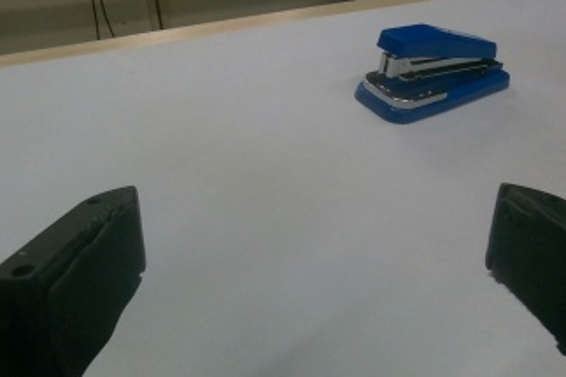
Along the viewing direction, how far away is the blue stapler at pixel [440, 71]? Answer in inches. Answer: Estimated at 11.5 inches.
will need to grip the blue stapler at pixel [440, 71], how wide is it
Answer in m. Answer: That'd be about 0.067 meters.
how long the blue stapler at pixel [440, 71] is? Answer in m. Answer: 0.119 meters or so.
